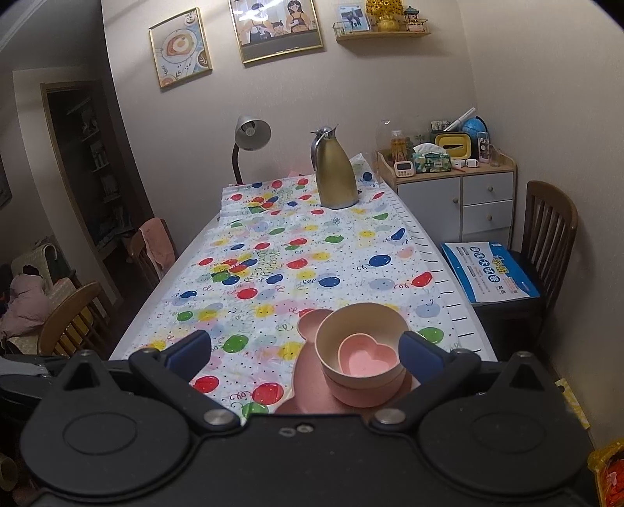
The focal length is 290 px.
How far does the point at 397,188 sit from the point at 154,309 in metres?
0.942

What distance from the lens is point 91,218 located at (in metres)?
2.783

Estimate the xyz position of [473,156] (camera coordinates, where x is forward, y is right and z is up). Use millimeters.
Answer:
(1126, 781, 510)

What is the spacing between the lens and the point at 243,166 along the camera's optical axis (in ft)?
4.493

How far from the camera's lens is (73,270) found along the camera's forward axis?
5.629 ft

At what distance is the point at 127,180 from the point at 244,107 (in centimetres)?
203.5

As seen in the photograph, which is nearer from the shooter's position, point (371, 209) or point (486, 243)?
point (371, 209)

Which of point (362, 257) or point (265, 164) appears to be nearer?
point (362, 257)

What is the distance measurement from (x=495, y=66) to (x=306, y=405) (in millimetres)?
1438

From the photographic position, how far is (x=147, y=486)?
0.106ft

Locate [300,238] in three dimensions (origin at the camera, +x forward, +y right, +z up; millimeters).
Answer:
(847, -17, 77)

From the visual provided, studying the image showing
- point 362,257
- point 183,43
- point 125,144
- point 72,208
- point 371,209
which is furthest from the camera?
point 125,144

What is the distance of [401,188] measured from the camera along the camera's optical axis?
1.065 m

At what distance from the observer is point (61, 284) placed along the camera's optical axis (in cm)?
148.8

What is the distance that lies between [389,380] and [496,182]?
1.147 meters

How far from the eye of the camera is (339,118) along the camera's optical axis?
1.243m

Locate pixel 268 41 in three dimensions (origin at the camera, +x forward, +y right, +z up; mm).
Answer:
(1045, -177, 1035)

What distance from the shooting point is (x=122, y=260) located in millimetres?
3136

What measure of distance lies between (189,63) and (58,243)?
1631mm

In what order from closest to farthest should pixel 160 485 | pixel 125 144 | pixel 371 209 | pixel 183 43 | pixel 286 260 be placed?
pixel 160 485, pixel 286 260, pixel 371 209, pixel 183 43, pixel 125 144

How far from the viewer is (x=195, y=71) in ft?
3.628

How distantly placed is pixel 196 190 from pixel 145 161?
35.8cm

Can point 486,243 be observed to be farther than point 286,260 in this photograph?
Yes
